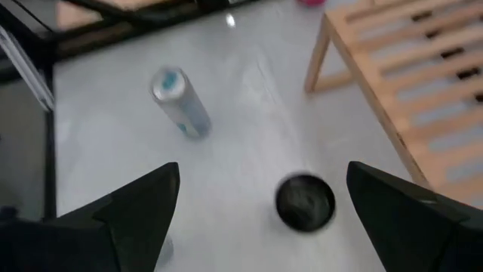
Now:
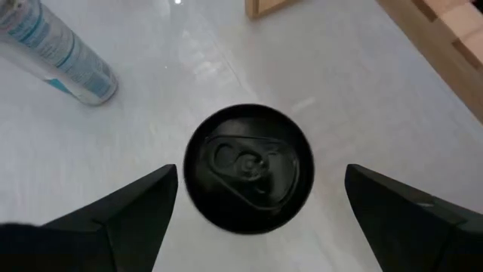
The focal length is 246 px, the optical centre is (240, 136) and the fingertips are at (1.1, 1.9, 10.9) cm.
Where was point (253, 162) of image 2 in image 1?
[307, 201]
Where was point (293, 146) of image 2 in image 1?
[327, 196]
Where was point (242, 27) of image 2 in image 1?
[300, 97]
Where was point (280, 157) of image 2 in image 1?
[320, 201]
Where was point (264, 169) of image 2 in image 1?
[312, 206]
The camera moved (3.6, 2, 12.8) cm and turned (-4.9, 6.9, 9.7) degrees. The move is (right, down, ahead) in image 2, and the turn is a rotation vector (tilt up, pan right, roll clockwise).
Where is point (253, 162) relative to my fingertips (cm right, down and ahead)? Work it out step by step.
Match in image 1: (307, 201)
Lens distortion: small
With the camera's turn undone = (307, 201) rotated by (4.9, -6.9, -9.7) degrees = (283, 168)
Disparity in x = 283 - 253 = 30 px
Pixels from centre = 283 - 240 = 43 px
Depth = (focal length × move right - pixels from centre × move ahead) / disparity = (246 × 3.6 - 43 × 12.8) / 30 = (885.6 - 550.4) / 30 = 335.2 / 30 = 11.2 cm
Right of the camera = (x - centre x) × depth / focal length = (253 - 240) × 11.2 / 246 = 0.6 cm
Down from the camera = (y - centre y) × depth / focal length = (162 - 136) × 11.2 / 246 = 1.2 cm
From the fingertips = (right, down, depth) - fingertips = (0.6, 1.2, 11.2) - (1.1, 1.9, 10.9) = (-0.5, -0.7, 0.3) cm
Between the fingers? yes
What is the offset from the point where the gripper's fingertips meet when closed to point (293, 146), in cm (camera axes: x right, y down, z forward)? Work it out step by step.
Match in image 1: (327, 196)
Lens distortion: small, but the parallax is too slight for a reliable depth
Depth by eye ≈ 10.4 cm
Right of the camera = (x - centre x) × depth / focal length = (293 - 240) × 10.4 / 246 = 2.2 cm
Down from the camera = (y - centre y) × depth / focal length = (146 - 136) × 10.4 / 246 = 0.4 cm
From the fingertips = (right, down, depth) - fingertips = (2.2, 0.4, 10.4) - (1.1, 1.9, 10.9) = (1.1, -1.5, -0.5) cm
Between the fingers? maybe
